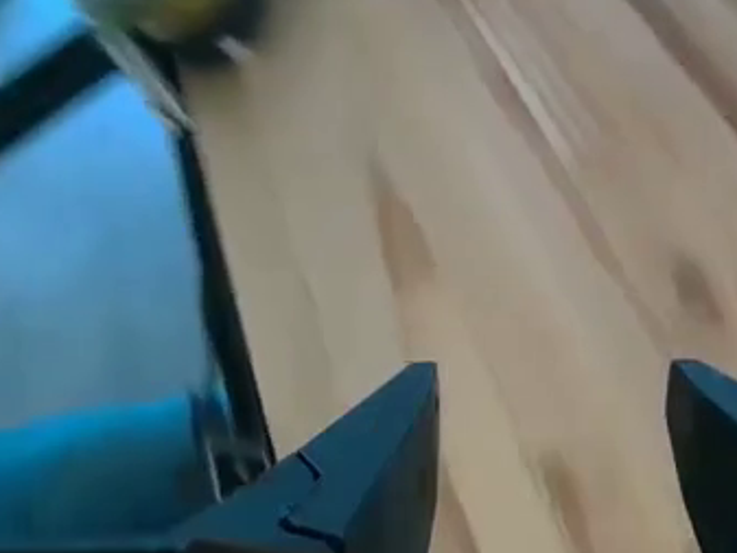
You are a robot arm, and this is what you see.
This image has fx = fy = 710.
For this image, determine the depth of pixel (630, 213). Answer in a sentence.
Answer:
From the viewpoint of this photo, pixel (630, 213) is 366 mm away.
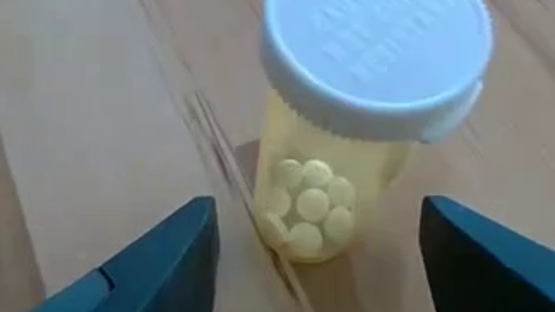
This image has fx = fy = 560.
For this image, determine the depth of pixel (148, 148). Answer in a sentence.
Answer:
From the viewpoint of this photo, pixel (148, 148) is 117 mm away.
